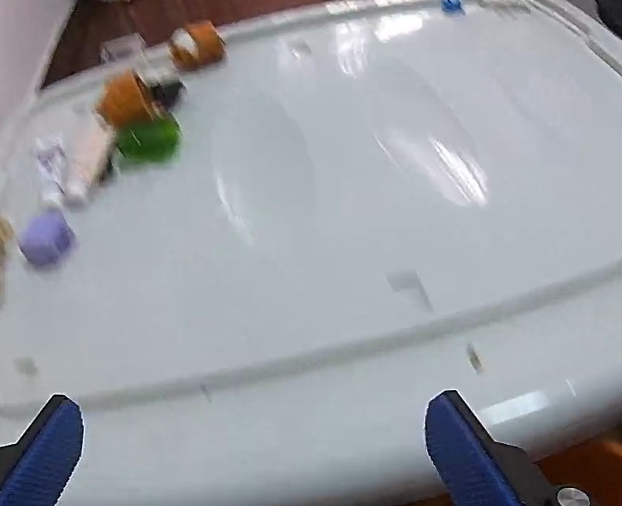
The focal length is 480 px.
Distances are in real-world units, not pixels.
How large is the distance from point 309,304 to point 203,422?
0.266 ft

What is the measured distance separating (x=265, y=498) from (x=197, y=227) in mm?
172

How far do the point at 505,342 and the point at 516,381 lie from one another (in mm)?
21

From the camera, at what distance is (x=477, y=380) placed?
211 mm

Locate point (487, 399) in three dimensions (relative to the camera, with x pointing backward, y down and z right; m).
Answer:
(-0.204, 0.066, 0.082)

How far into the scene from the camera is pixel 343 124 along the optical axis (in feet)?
1.133

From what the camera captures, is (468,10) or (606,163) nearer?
(606,163)

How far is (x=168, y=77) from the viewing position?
42.6 centimetres

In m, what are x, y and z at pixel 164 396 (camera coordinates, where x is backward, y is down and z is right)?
(-0.223, 0.071, -0.071)

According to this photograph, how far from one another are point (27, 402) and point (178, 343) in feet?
0.315

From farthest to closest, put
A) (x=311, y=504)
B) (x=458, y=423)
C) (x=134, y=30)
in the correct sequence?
(x=134, y=30) → (x=311, y=504) → (x=458, y=423)

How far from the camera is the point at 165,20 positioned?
4.789 ft

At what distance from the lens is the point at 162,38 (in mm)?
1361

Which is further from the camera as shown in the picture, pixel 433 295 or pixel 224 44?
pixel 224 44

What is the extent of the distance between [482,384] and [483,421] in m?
0.019

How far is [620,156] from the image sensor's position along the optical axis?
294 mm

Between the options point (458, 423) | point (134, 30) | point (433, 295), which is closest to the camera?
point (458, 423)

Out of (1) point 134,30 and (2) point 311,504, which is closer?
(2) point 311,504

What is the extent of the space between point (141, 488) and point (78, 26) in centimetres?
179.7

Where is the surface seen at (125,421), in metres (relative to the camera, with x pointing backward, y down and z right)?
(-0.216, 0.083, -0.091)

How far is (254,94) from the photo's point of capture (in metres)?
0.387

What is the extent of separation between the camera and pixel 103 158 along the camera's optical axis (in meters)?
0.341

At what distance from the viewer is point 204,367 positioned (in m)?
0.232
